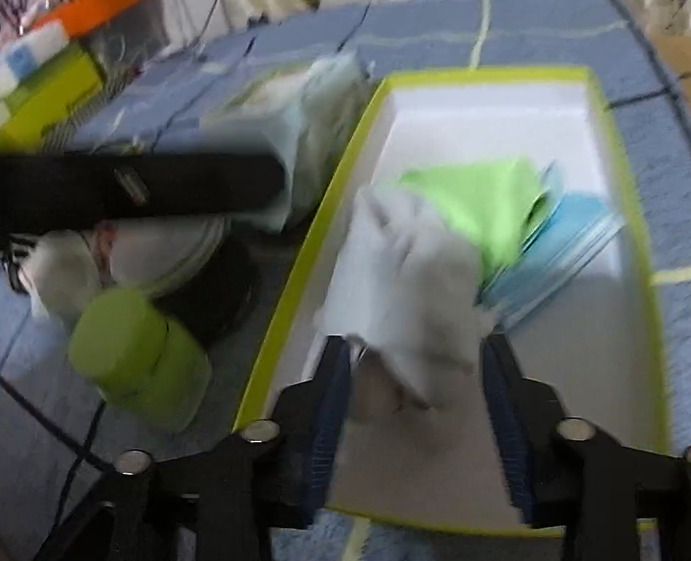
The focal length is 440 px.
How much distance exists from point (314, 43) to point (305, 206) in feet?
1.154

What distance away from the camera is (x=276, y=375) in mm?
183

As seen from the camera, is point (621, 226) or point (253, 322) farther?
point (253, 322)

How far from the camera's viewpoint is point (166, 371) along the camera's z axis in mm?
186

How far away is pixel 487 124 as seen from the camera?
0.279 m

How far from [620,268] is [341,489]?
159 millimetres

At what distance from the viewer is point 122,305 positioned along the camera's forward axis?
7.25 inches

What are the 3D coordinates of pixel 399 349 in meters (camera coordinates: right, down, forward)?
(0.016, 0.021, 0.133)

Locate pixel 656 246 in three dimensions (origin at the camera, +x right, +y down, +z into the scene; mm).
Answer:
(153, -14, 175)

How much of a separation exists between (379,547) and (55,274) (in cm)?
24.6

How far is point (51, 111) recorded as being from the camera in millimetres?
621

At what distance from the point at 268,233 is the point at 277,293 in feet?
0.162

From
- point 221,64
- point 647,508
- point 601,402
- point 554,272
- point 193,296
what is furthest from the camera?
point 221,64

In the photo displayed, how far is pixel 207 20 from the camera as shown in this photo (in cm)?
76.7

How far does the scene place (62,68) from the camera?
61.9cm

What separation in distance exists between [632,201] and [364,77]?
0.742 feet

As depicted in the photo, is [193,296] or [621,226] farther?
[193,296]

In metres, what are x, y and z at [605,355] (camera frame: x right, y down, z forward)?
(0.107, 0.034, 0.157)

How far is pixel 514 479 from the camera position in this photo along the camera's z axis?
0.077 m

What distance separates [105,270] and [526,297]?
26.1 centimetres

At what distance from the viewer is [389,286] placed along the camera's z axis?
140 millimetres

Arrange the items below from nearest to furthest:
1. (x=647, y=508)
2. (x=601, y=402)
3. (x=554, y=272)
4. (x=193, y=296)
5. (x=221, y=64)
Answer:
(x=647, y=508)
(x=601, y=402)
(x=554, y=272)
(x=193, y=296)
(x=221, y=64)

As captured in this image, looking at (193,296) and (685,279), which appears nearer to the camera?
(685,279)
